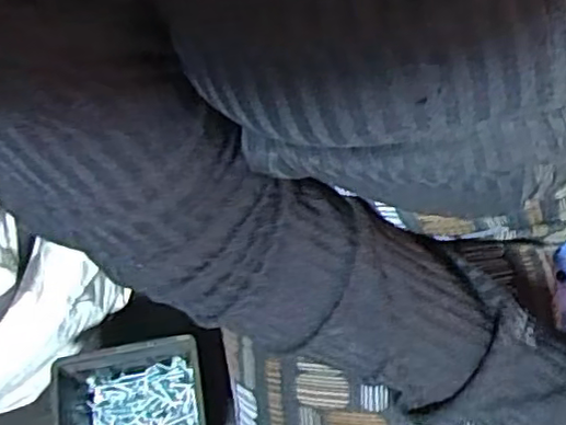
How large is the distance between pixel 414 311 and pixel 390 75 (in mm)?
155

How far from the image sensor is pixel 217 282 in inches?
12.70

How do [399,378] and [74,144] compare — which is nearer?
[74,144]

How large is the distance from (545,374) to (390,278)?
0.304ft

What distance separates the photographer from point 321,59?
8.15 inches

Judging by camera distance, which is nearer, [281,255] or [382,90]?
[382,90]

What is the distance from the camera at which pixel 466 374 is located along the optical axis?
324 mm

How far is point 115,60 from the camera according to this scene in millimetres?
231

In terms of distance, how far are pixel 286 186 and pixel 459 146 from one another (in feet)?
0.309

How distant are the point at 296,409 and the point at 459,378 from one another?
3.97 inches

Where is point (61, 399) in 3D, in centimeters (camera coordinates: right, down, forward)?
(-19.6, 17.2, 66.9)

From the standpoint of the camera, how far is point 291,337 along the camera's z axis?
33.3cm

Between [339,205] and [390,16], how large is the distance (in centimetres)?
17.8

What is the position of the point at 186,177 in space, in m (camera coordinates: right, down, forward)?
(-0.036, -0.013, 0.289)

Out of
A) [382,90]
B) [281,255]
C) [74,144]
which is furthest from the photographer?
[281,255]

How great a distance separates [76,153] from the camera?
0.254 m

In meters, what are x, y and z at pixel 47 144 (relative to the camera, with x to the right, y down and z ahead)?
(-0.075, -0.022, 0.247)

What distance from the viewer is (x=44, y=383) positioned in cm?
75.1

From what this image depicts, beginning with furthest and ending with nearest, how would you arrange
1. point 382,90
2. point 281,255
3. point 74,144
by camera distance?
1. point 281,255
2. point 74,144
3. point 382,90

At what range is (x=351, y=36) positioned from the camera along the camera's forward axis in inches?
7.57

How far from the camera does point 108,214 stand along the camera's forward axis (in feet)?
0.947

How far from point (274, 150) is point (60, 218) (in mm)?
93
